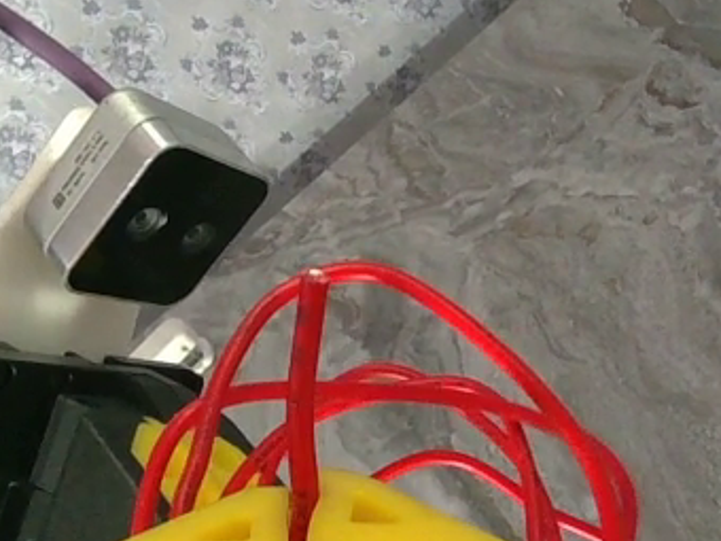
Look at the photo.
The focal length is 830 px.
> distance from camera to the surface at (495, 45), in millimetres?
About 667mm.
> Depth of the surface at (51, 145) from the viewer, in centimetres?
About 18.2cm.
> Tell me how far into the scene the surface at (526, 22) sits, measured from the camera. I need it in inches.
About 26.2in.
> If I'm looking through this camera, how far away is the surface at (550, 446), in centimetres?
About 43.0cm.
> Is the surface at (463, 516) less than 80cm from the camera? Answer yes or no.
Yes.
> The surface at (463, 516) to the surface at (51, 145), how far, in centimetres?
About 31.5cm.
